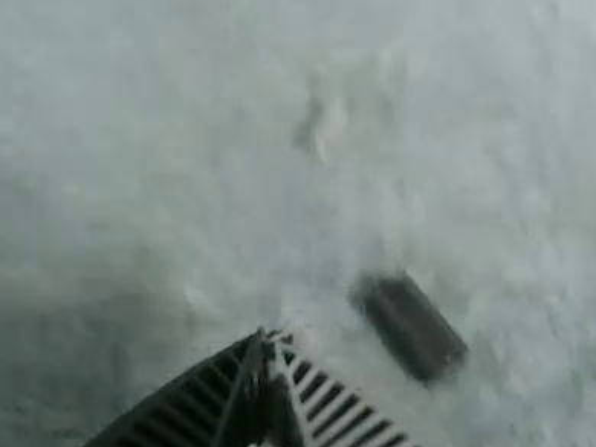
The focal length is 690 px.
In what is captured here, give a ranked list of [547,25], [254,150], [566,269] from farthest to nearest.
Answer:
1. [547,25]
2. [254,150]
3. [566,269]

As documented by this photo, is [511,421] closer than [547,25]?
Yes

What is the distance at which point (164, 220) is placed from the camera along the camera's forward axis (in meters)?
0.260

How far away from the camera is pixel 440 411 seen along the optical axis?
213 millimetres

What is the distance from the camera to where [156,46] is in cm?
32.5

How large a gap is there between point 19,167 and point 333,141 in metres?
0.127

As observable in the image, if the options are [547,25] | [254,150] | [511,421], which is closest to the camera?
[511,421]

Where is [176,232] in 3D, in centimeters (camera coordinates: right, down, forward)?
(-4.5, 0.3, 25.7)

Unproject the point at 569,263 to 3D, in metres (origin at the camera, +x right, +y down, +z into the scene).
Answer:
(0.098, 0.014, 0.248)

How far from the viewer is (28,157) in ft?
0.919

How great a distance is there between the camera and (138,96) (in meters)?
0.303

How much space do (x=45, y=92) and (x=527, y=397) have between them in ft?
0.761

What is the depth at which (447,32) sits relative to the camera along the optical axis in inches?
13.12

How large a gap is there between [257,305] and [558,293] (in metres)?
0.105

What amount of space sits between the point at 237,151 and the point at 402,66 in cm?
9.1

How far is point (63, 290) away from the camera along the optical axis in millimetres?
241

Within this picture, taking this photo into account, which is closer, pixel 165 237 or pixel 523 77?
pixel 165 237

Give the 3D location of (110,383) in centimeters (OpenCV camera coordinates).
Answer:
(-6.0, 5.1, 21.9)

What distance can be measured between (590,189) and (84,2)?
25.1cm

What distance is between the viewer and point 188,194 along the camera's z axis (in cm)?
26.8

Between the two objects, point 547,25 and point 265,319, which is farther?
point 547,25

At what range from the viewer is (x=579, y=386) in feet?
0.717

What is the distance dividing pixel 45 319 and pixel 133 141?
87 millimetres
